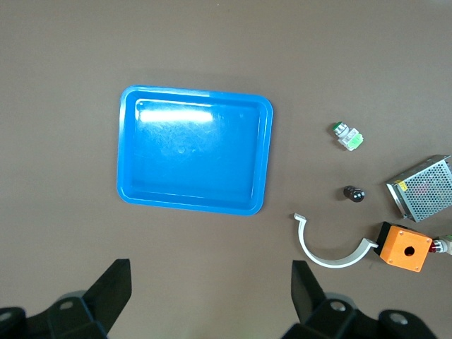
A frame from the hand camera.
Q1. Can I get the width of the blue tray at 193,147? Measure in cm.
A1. 33.2 cm

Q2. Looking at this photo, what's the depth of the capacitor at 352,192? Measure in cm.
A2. 57.8 cm

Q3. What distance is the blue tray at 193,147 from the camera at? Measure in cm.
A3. 62.8 cm

